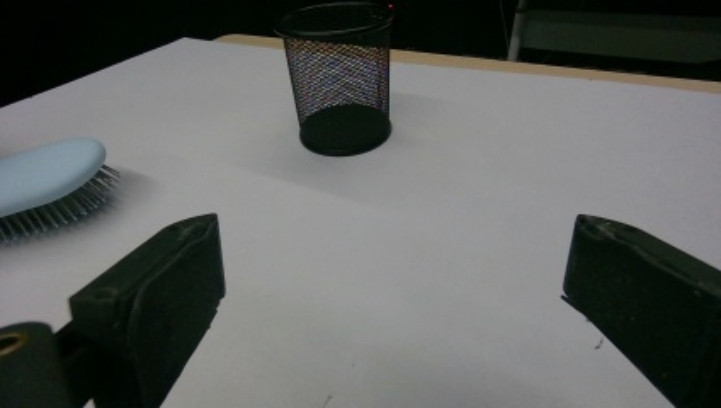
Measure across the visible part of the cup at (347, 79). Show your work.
True span ≈ 7.4 cm
Endpoints: (291, 79), (388, 79)
Span in pixels = 388 - 291 = 97 px
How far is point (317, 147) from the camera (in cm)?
31.0
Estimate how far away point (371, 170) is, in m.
0.289
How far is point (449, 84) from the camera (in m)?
0.399
